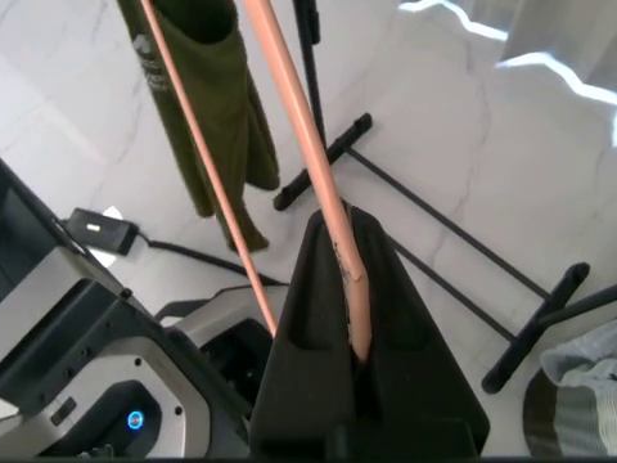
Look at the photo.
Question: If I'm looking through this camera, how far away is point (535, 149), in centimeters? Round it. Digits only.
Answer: 123

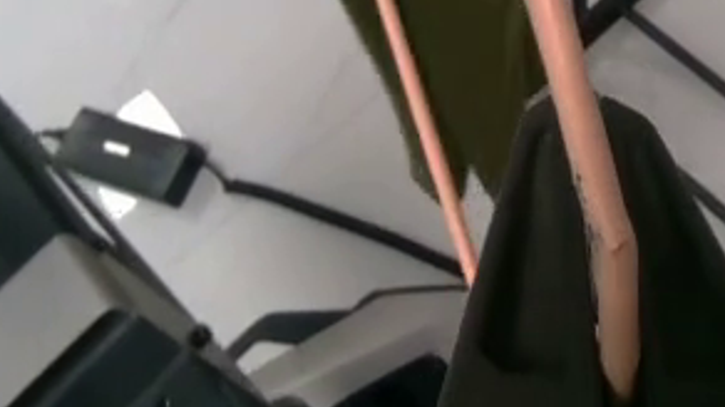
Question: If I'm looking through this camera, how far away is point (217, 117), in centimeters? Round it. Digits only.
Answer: 131

